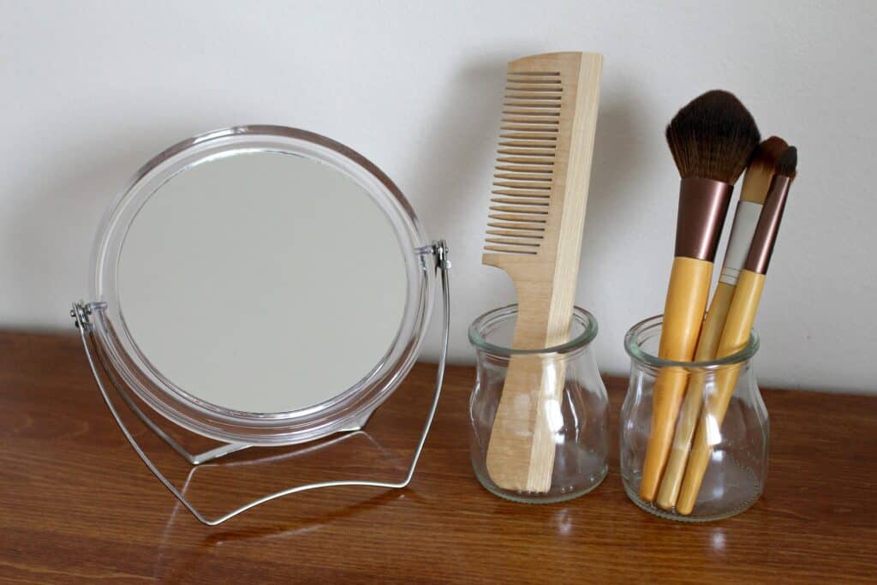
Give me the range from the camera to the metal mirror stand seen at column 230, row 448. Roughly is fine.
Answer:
~66 centimetres
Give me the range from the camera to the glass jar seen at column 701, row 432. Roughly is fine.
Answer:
~57 centimetres
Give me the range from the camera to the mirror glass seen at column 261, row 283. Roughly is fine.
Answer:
~64 centimetres
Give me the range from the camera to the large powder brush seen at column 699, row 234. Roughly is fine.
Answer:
~58 centimetres
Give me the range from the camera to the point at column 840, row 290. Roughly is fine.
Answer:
~66 centimetres
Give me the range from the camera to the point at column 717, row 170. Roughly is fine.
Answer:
~58 centimetres
